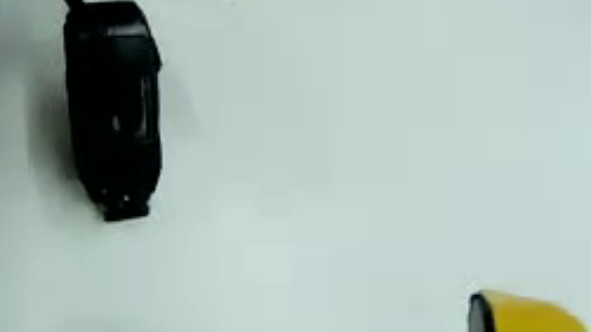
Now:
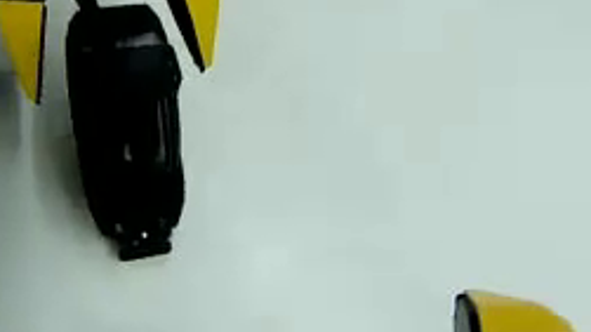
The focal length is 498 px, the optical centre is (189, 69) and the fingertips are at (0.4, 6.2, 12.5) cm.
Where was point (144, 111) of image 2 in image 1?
[130, 87]
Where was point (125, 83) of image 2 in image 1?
[115, 63]
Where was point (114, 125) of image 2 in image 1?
[103, 99]
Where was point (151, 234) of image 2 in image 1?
[132, 198]
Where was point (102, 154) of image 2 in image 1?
[92, 124]
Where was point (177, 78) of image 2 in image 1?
[158, 63]
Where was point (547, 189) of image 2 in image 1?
[500, 185]
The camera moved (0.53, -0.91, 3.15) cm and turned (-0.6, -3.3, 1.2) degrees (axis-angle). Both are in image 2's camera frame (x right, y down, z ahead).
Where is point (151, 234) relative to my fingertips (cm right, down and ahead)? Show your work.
In image 1: (132, 198)
Lens distortion: too large to triangulate
Depth ≈ 20.4 cm
Right of the camera ≈ -1.6 cm
Down from the camera ≈ 7.1 cm
From the fingertips = (right, down, depth) - fingertips = (-1.6, 7.1, 20.4) - (0.4, 6.2, 12.5) = (-2.0, 0.9, 7.9) cm
Between the fingers? no
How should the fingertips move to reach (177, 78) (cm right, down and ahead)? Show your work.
In image 1: (158, 63)
Lens distortion: small
Corrected for the turn = (158, 63) rotated by (0.6, 3.3, -1.2) degrees = (187, 58)
Disparity in y = 58 - 78 = -20 px
Pixels from centre = 58 - 69 = -11 px
Depth = (focal length * move down - pixels from centre * move ahead) / disparity = (498 * (-0.91) - (-11) * 3.15) / (-20) = (-453.18 - (-34.65)) / (-20) = -418.53 / (-20) = 20.9 cm
Right of the camera = (x - centre x) * depth / focal length = (177 - 189) * 20.9 / 498 = -0.5 cm
Down from the camera = (y - centre y) * depth / focal length = (78 - 69) * 20.9 / 498 = 0.4 cm
From the fingertips = (right, down, depth) - fingertips = (-0.5, 0.4, 20.9) - (0.4, 6.2, 12.5) = (-0.9, -5.8, 8.4) cm
Between the fingers? no
